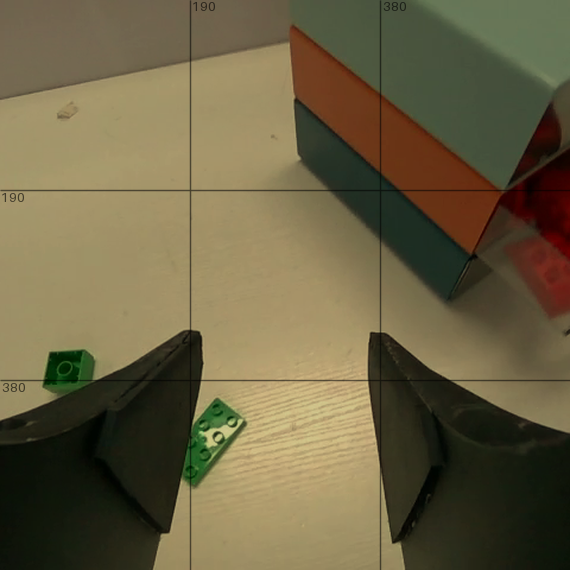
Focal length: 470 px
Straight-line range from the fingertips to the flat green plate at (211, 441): 26 centimeters.
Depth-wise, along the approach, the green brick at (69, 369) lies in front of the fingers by 12 centimeters.
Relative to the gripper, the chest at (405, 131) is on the right.
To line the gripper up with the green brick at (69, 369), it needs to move 20 centimeters to the left.
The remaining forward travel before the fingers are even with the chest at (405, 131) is 22 centimeters.
